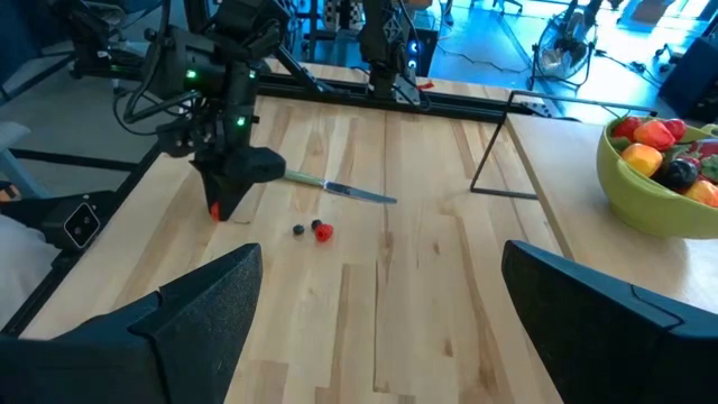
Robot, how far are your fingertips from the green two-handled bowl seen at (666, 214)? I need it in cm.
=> about 31 centimeters
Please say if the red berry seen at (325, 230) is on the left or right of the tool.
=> left
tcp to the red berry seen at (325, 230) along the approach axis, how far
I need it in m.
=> about 0.35 meters
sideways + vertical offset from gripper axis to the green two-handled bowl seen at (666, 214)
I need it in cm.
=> right by 25 centimeters, then down by 6 centimeters
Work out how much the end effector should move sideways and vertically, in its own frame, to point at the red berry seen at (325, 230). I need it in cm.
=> left by 5 centimeters, then down by 16 centimeters
